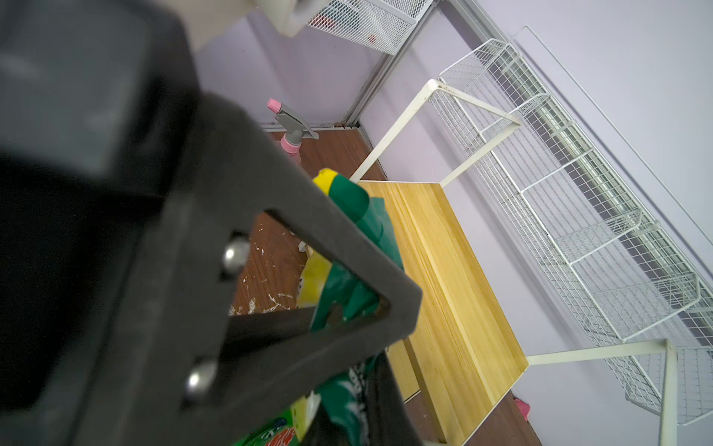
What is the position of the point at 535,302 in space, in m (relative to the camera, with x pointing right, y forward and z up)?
(0.385, 0.540, -0.173)

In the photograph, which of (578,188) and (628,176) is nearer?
(628,176)

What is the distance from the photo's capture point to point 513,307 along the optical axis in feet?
1.879

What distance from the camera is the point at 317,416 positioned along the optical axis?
0.204 feet

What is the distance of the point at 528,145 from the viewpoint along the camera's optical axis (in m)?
0.490

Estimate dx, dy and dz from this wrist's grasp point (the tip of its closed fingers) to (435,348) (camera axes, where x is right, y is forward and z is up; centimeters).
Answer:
(8.6, 18.5, -8.7)

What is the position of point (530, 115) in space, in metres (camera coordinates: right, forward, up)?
(0.328, 0.474, 0.180)

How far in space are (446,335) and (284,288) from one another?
0.869 feet

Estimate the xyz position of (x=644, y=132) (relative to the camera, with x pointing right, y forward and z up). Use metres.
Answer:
(0.439, 0.381, 0.121)

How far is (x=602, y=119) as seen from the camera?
40.9 cm

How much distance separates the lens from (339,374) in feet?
0.234

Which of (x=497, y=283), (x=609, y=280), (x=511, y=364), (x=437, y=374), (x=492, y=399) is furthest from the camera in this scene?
(x=497, y=283)

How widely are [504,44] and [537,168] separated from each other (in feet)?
0.746

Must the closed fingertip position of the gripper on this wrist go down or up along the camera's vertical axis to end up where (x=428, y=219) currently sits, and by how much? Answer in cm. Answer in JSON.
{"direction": "up", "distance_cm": 4.7}

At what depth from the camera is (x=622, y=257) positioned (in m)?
0.427

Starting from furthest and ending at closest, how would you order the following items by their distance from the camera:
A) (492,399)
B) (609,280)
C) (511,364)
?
(609,280) > (511,364) > (492,399)

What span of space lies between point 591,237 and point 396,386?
56.1 cm

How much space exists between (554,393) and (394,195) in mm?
575

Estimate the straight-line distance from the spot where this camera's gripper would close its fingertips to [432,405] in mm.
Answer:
211

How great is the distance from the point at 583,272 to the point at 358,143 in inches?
22.90

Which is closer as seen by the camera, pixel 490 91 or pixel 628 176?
pixel 628 176

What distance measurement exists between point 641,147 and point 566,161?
91 millimetres

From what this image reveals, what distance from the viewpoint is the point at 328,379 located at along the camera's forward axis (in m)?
0.067

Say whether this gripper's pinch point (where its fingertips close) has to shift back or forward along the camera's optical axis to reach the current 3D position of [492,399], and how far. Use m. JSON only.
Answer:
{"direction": "forward", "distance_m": 0.198}

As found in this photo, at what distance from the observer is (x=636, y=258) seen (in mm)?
414

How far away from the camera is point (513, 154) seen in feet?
1.675

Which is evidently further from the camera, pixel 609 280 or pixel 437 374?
pixel 609 280
